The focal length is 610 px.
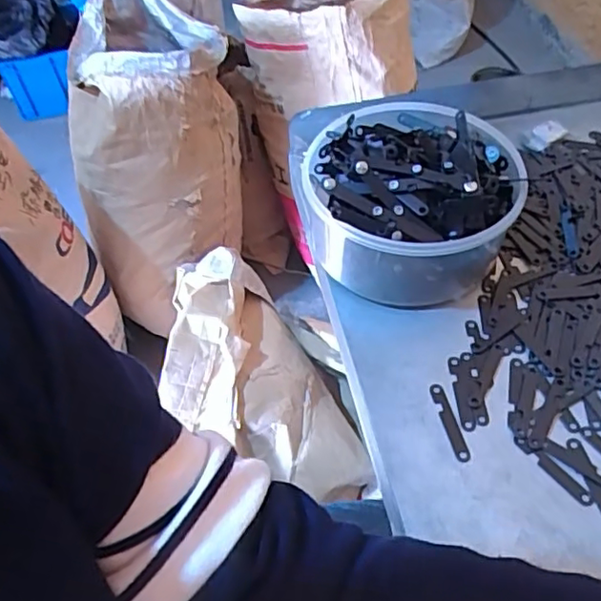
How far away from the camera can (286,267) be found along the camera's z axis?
1585mm

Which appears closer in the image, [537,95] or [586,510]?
[586,510]

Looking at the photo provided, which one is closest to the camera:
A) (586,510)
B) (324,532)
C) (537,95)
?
(324,532)

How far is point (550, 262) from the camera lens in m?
0.448

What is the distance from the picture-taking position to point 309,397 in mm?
1107

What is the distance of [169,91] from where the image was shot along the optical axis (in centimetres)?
102.6

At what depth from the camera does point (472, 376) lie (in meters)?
0.393

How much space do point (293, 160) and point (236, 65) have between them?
3.459 ft

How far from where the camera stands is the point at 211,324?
105.5cm

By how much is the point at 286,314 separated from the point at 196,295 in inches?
7.40

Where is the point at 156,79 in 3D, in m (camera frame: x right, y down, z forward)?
(-0.238, -0.366, 1.008)

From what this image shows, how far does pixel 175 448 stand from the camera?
0.822 ft

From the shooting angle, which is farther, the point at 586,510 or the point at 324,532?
the point at 586,510

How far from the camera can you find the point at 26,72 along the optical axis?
194.9cm

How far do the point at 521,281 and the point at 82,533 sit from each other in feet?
1.108

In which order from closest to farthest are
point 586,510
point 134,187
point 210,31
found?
point 586,510 < point 134,187 < point 210,31

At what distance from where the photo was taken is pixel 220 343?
3.438ft

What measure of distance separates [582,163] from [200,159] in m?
0.791

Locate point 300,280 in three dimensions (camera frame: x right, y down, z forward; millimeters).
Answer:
(-1, -50, 1554)

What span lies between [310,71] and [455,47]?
4.354ft

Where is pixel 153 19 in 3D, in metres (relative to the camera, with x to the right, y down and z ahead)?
(-0.309, -0.590, 1.277)

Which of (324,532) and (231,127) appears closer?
(324,532)

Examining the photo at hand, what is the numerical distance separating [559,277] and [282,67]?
3.022 ft
